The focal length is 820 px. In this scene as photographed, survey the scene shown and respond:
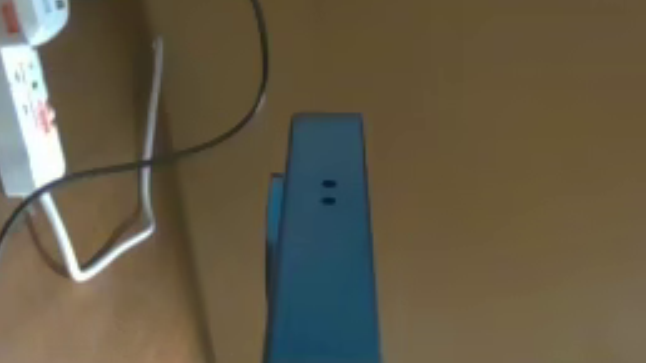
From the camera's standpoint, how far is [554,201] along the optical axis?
938 mm

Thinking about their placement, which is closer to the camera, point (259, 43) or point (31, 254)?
point (31, 254)

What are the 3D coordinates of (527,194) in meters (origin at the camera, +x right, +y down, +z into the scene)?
(0.235, 0.016, 0.938)

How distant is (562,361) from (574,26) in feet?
1.358

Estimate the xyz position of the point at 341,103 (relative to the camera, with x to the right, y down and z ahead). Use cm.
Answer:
(2.2, -8.4, 93.0)

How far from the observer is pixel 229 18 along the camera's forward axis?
3.016ft

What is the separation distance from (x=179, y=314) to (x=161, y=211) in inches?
4.82

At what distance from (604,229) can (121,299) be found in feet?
1.809

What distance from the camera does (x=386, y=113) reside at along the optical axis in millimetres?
928

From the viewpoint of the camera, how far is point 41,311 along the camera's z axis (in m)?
0.596

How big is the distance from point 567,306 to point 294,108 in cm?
40.8

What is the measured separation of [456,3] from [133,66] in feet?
1.127

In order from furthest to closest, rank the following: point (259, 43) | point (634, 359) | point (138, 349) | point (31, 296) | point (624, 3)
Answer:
1. point (634, 359)
2. point (259, 43)
3. point (624, 3)
4. point (138, 349)
5. point (31, 296)

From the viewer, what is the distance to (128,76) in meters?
0.846

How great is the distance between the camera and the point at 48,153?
0.588m

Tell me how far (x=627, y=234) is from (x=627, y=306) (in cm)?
9.7

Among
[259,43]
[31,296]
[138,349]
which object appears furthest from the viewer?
[259,43]

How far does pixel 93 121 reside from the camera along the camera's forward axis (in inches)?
29.11

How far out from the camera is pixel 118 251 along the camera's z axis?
743 mm

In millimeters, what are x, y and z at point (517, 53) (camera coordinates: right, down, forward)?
(208, -134, 890)

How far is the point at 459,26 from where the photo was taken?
2.911ft

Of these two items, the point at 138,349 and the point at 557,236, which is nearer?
the point at 138,349

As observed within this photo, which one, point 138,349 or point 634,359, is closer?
point 138,349
